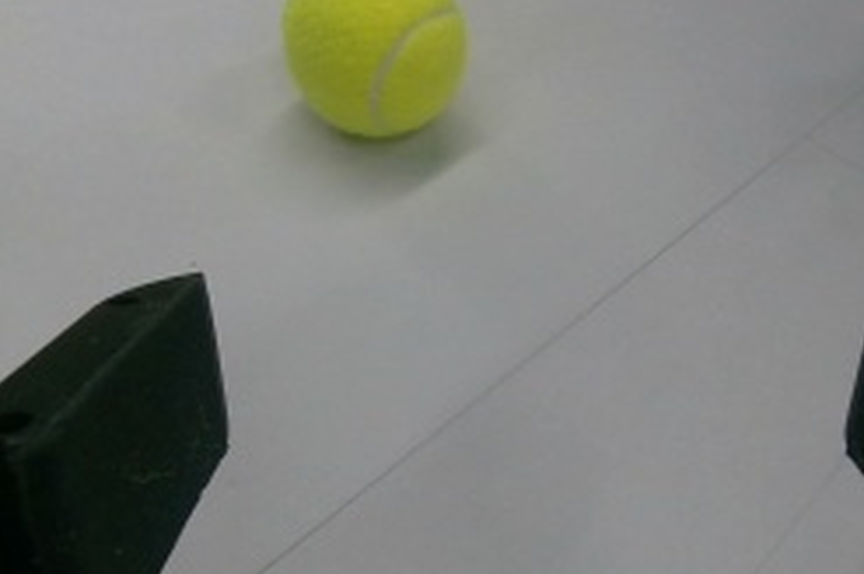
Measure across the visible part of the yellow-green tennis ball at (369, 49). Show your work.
Physical span ~ 6.2 cm
Edges: (288, 49), (466, 49)
Span in pixels = 466 - 288 = 178 px
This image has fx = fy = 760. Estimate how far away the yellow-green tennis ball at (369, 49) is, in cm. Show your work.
Distance = focal length * physical span / span in pixels = 760 * 6.2 / 178 = 26.5 cm
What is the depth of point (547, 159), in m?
0.302
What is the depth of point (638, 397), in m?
0.242
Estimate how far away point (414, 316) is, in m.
0.250
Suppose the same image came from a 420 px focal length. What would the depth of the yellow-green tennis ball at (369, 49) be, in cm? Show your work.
Distance = focal length * physical span / span in pixels = 420 * 6.2 / 178 = 14.6 cm
